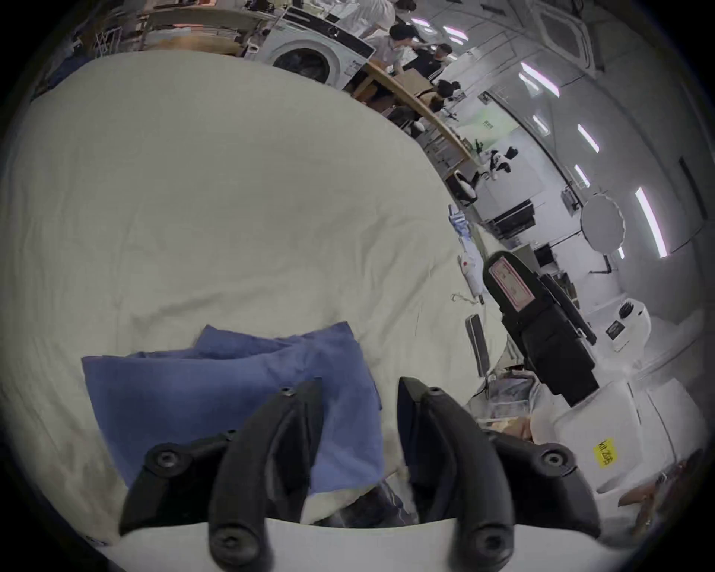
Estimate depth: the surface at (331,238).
~0.291 m
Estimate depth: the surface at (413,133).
~3.418 m
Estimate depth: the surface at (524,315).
~0.126 m
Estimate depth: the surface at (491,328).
~0.587 m
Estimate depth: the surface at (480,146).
~2.851 m
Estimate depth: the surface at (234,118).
~0.255 m
